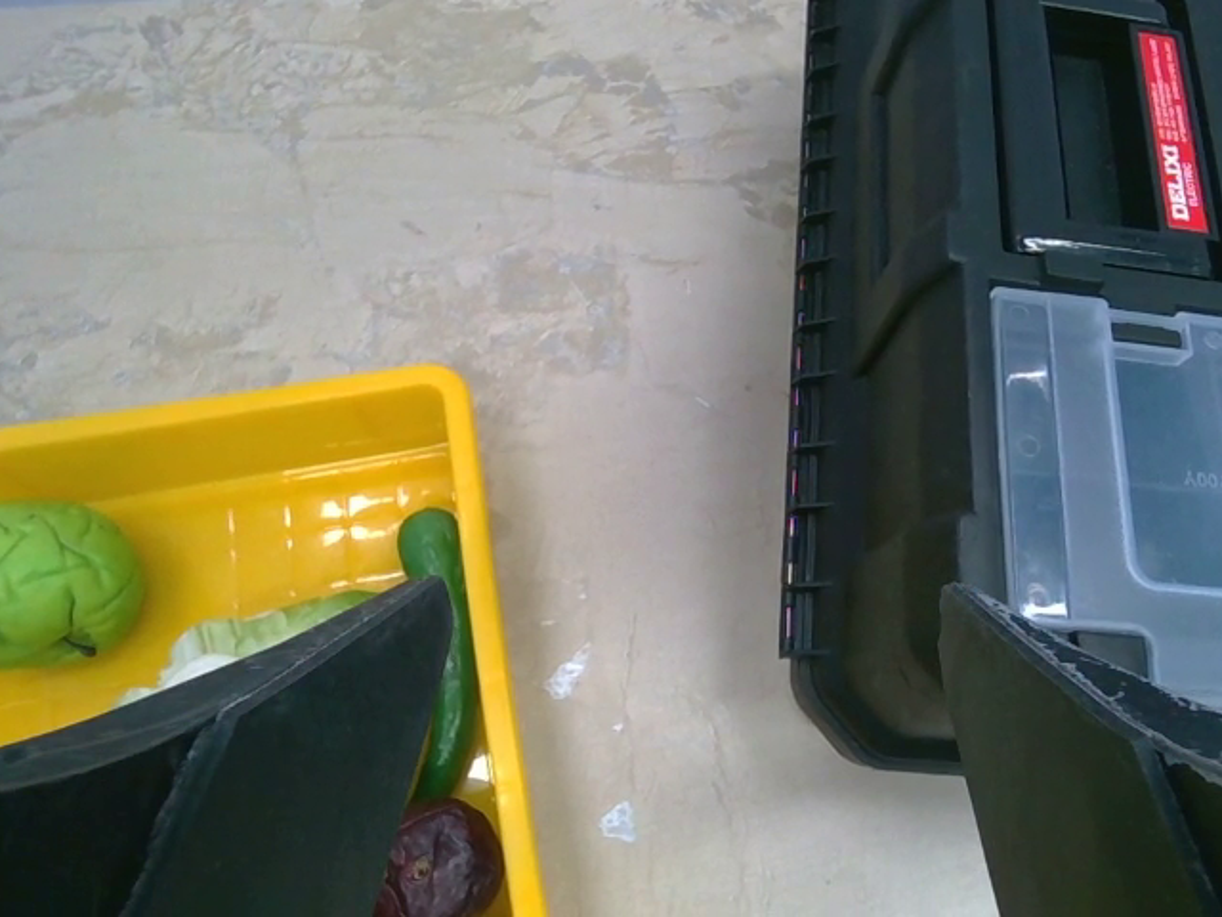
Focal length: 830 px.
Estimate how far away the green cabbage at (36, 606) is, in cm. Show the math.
Actual size ~ 6.7 cm
Edges: (36, 501), (36, 667)
Apparent size = 667 - 501 = 166 px
Depth = focal length * actual size / apparent size = 830 * 6.7 / 166 = 33.5 cm
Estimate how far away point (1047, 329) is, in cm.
24.5
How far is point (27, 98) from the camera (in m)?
0.466
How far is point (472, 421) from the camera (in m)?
0.367
